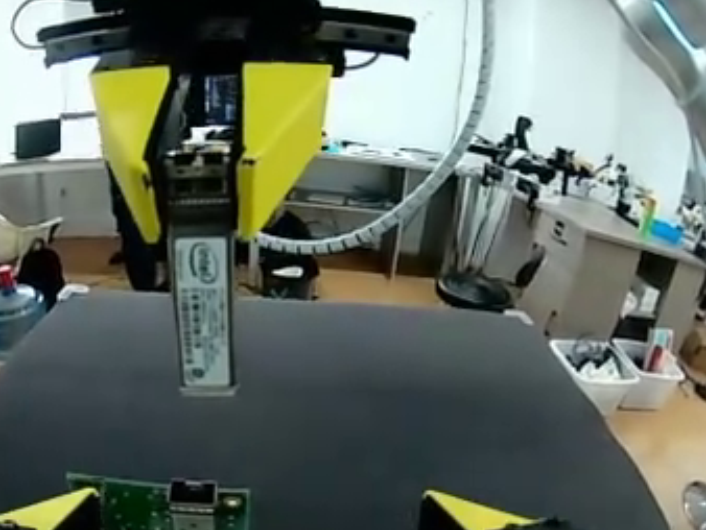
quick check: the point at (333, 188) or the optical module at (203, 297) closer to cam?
the optical module at (203, 297)
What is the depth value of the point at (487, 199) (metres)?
2.373 metres
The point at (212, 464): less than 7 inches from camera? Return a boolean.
false
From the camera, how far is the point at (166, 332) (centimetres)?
47.7 centimetres
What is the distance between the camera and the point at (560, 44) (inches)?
103.2 inches
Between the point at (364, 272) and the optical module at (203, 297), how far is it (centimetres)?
276.1 centimetres
